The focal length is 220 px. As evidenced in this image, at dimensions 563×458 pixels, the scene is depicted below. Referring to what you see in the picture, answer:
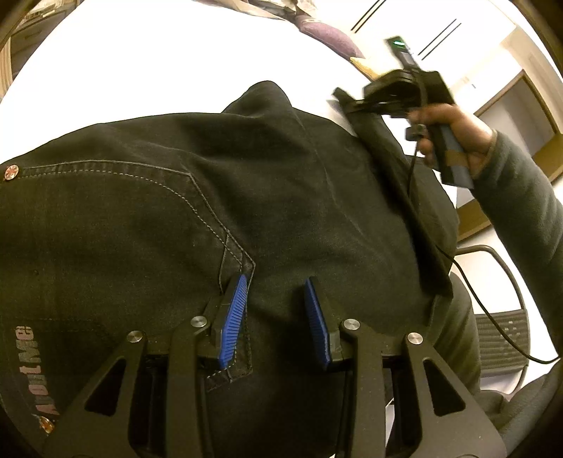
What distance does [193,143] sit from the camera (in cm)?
15.9

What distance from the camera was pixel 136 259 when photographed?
0.339ft

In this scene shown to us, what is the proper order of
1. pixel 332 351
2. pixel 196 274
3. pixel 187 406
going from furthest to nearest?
pixel 196 274, pixel 332 351, pixel 187 406

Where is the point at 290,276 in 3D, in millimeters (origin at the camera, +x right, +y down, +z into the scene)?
(10, 32, 149)

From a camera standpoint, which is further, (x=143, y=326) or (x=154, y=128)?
(x=154, y=128)

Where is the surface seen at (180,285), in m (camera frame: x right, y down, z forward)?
(-0.056, 0.032, 0.114)

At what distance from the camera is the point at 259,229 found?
0.500ft

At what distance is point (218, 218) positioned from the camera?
0.464 ft

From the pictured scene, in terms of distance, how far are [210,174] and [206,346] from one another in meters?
0.11

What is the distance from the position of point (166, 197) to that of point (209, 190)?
0.03 meters

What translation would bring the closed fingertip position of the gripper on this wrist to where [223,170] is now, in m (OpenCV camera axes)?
(-0.038, -0.078, 0.019)

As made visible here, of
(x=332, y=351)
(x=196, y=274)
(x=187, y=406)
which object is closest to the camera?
(x=187, y=406)

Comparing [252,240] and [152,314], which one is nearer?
[152,314]

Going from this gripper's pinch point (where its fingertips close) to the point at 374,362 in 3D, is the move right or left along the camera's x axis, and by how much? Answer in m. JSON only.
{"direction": "right", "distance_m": 0.033}

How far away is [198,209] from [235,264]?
0.04 m

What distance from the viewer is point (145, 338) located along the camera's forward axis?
6.7 centimetres

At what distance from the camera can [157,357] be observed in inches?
2.49

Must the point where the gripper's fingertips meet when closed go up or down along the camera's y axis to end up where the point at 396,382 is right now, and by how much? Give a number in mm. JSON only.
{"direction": "down", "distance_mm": 24}

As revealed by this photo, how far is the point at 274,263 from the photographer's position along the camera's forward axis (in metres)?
0.15

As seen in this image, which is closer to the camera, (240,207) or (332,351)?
(332,351)

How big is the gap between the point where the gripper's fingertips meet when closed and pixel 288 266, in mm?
25

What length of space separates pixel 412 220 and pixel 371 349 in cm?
21.0

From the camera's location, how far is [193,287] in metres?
0.12

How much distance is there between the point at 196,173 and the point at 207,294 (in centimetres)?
8.0

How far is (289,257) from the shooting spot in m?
0.15

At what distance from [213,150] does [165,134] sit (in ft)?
0.14

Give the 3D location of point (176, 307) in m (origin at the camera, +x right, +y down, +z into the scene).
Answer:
(-0.056, 0.043, 0.106)
